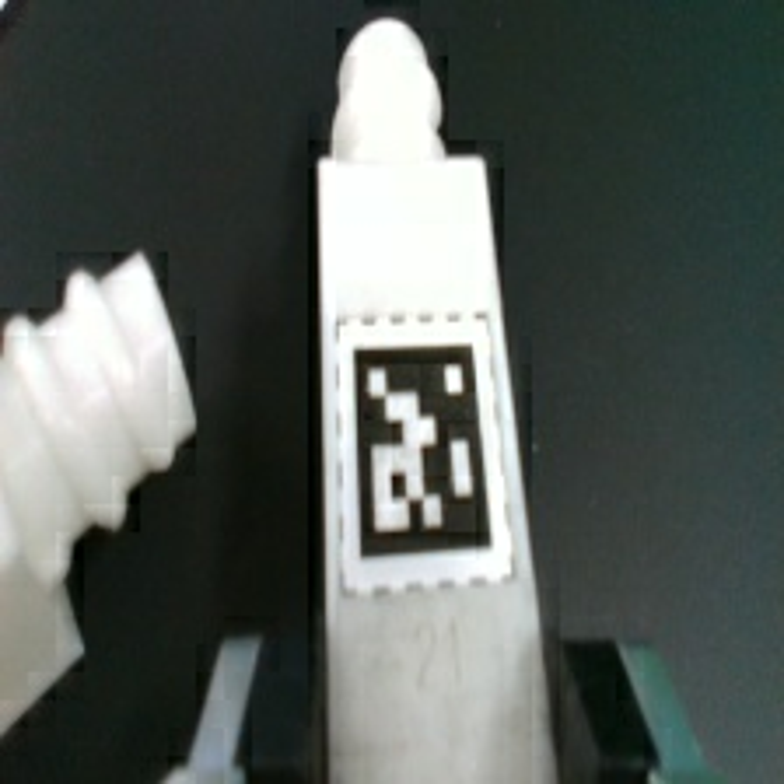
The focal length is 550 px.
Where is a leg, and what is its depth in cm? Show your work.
Pixel: (421, 246)
Opposite edges: (323, 403), (509, 399)
Size in pixels = √((509 − 323)² + (403 − 399)²) = 186 px
True size ≈ 2.7 cm
Depth = focal length × true size / size in pixels = 550 × 2.7 / 186 = 8.0 cm
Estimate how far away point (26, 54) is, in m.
0.13
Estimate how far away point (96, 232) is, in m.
0.12
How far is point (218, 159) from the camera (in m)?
0.13
